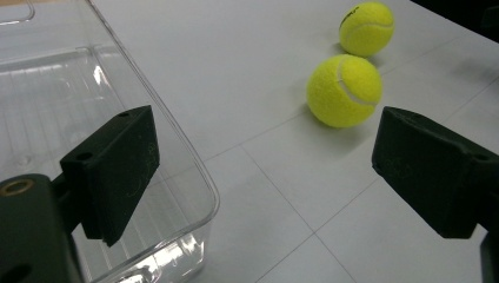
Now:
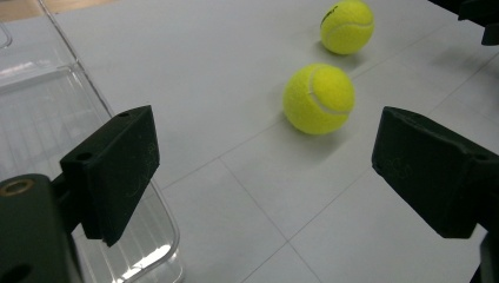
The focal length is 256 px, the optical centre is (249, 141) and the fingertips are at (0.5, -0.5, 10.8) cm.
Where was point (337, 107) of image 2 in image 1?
[366, 97]
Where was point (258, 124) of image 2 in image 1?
[279, 115]
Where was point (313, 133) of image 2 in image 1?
[337, 126]
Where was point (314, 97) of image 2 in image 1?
[343, 85]
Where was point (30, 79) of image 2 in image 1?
[47, 57]
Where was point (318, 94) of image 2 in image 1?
[347, 83]
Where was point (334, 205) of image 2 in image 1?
[361, 199]
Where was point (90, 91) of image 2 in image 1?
[108, 73]
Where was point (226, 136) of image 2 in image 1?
[247, 124]
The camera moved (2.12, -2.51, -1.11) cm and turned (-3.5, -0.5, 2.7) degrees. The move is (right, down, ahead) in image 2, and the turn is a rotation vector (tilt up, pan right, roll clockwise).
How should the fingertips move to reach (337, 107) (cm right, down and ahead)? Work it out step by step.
In image 1: (366, 97)
Lens distortion: small
Without the rotation = (366, 97) rotated by (3.5, 0.5, -2.7) degrees = (368, 75)
Disparity in y = 75 − 107 = -32 px
Pixels from centre = 75 − 141 = -66 px
Depth = (focal length × move down − pixels from centre × move ahead) / disparity = (256 × (-2.51) − (-66) × (-1.11)) / (-32) = (-642.56 − 73.26) / (-32) = -715.82 / (-32) = 22.4 cm
Right of the camera = (x − centre x) × depth / focal length = (337 − 249) × 22.4 / 256 = 7.7 cm
Down from the camera = (y − centre y) × depth / focal length = (107 − 141) × 22.4 / 256 = -3.0 cm
Offset = (right, down, depth) − fingertips = (7.7, -3.0, 22.4) − (0.5, -0.5, 10.8) = (7.2, -2.5, 11.6) cm
Between the fingers? no
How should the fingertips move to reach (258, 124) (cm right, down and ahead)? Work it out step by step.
In image 1: (279, 115)
Lens distortion: small
Without the rotation = (279, 115) rotated by (3.5, 0.5, -2.7) degrees = (280, 98)
Disparity in y = 98 − 124 = -26 px
Pixels from centre = 98 − 141 = -43 px
Depth = (focal length × move down − pixels from centre × move ahead) / disparity = (256 × (-2.51) − (-43) × (-1.11)) / (-26) = (-642.56 − 47.73) / (-26) = -690.29 / (-26) = 26.5 cm
Right of the camera = (x − centre x) × depth / focal length = (258 − 249) × 26.5 / 256 = 0.9 cm
Down from the camera = (y − centre y) × depth / focal length = (124 − 141) × 26.5 / 256 = -1.8 cm
Offset = (right, down, depth) − fingertips = (0.9, -1.8, 26.5) − (0.5, -0.5, 10.8) = (0.4, -1.3, 15.7) cm
Between the fingers? no
